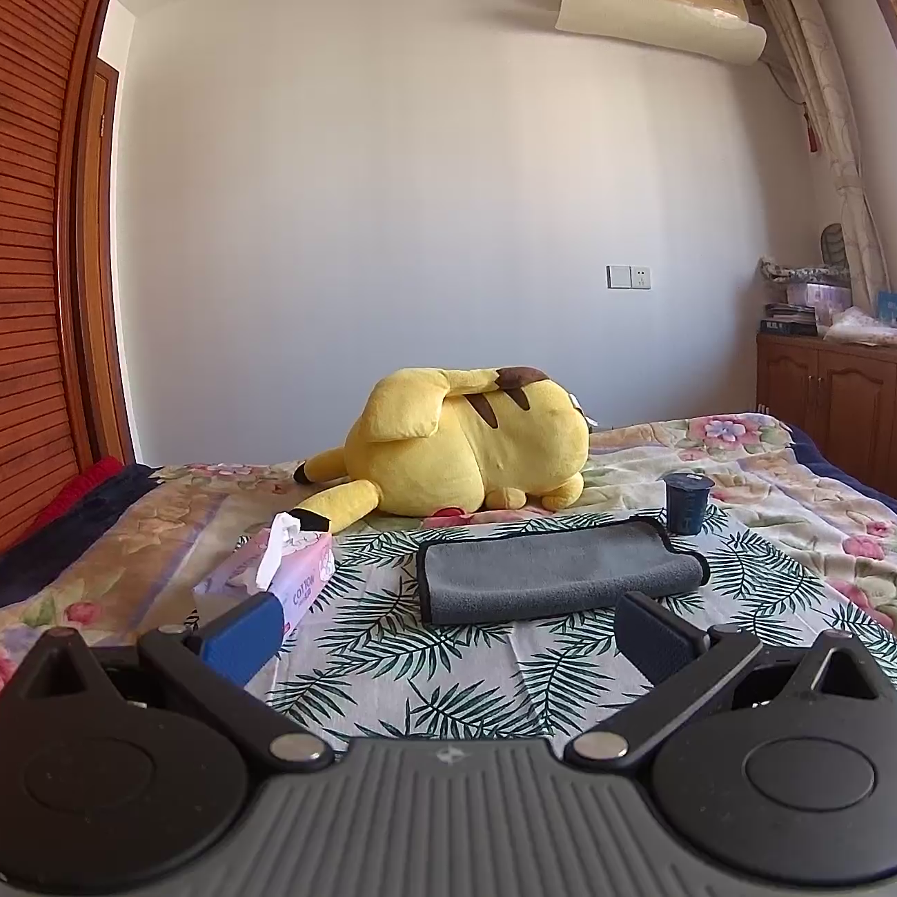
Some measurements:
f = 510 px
To bring the dark blue cup to the middle of the view, should the image content be dragged right or left?
left
If this picture were projected onto a screen, which side would the dark blue cup be on for the audience in front: left or right?
right
